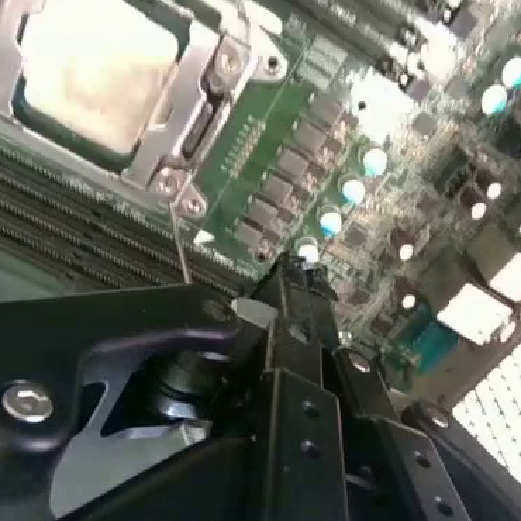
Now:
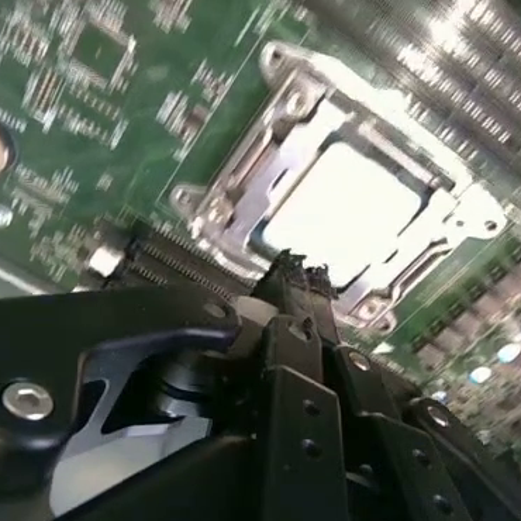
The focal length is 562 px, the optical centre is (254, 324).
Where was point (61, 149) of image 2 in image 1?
out of view
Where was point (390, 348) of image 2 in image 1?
[212, 235]
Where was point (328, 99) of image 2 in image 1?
out of view
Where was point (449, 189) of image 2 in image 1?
[214, 23]
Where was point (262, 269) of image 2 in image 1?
[43, 147]
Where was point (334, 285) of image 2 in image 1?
[118, 155]
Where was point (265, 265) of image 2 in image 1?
[43, 141]
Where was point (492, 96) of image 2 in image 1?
out of view
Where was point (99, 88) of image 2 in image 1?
out of view
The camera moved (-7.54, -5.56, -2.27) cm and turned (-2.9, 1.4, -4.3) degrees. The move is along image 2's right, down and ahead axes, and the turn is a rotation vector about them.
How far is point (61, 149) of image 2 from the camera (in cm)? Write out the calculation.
Same point in image 1: out of view, so can't triangulate
Depth ≈ 19.0 cm
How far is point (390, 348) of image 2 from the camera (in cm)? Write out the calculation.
Same point in image 1: (212, 235)
Lens distortion: small
Without the rotation = (212, 235) rotated by (2.9, -1.4, 4.3) degrees = (206, 202)
Disparity in x = 206 - 390 = -184 px
Pixels from centre = 206 - 254 = -48 px
Depth = (focal length · move right - pixels from centre · move ahead) / disparity = (562 · (-7.54) - (-48) · (-2.27)) / (-184) = (-4237.48 - 108.96) / (-184) = -4346.44 / (-184) = 23.6 cm
